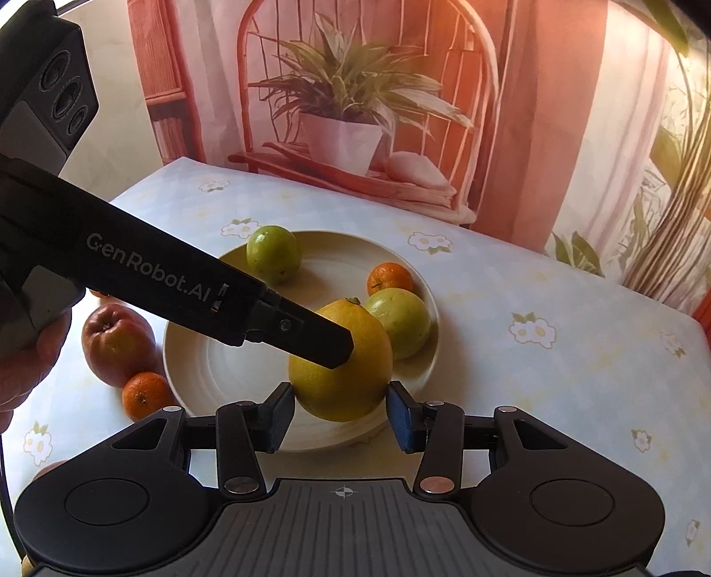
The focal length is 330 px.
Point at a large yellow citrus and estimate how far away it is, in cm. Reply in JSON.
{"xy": [344, 393], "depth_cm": 13.2}
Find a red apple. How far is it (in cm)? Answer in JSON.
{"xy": [119, 347], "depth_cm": 18.6}
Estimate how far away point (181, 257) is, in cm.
7.1
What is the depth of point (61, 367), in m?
0.228
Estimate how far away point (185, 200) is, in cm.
40.5
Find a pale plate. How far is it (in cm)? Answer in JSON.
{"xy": [211, 373], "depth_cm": 22.2}
